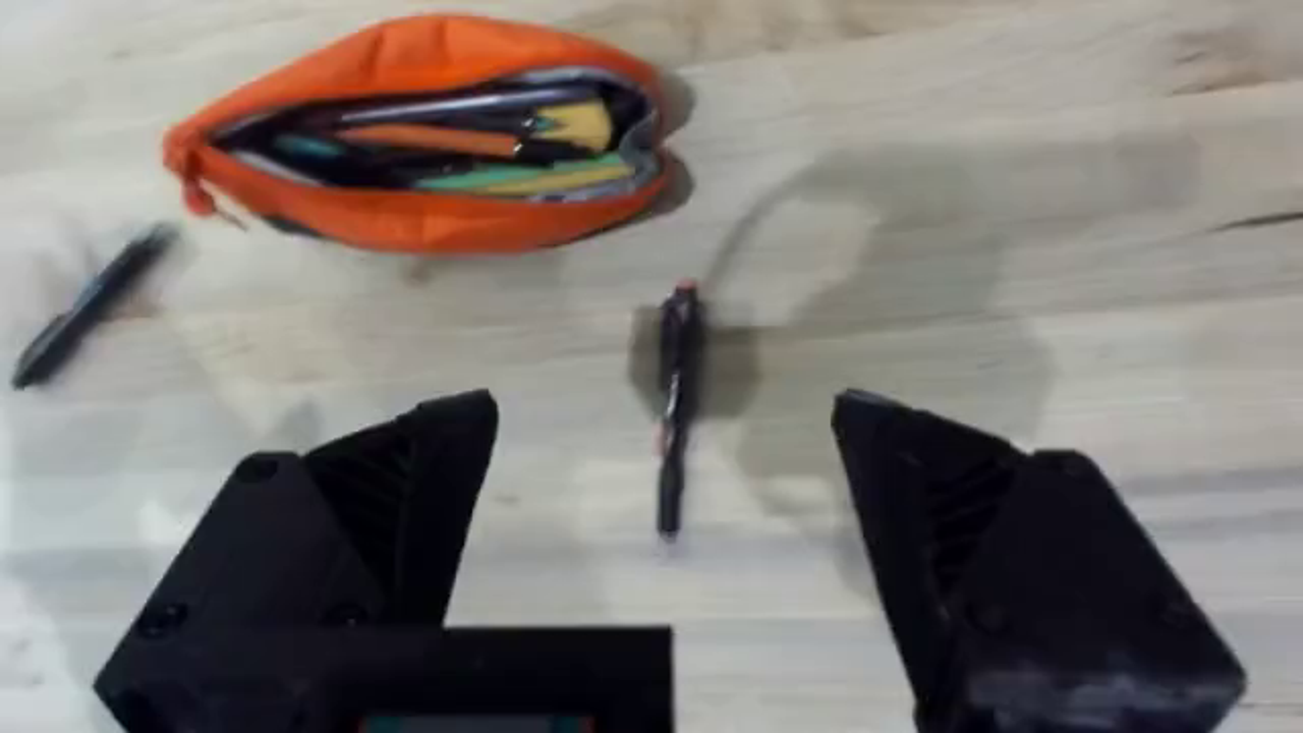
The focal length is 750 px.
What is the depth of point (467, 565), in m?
0.414
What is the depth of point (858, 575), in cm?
37.4
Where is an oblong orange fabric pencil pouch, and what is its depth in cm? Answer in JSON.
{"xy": [455, 135], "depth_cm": 34.4}
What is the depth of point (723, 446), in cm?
37.8
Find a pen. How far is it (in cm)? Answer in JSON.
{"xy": [681, 308], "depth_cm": 36.5}
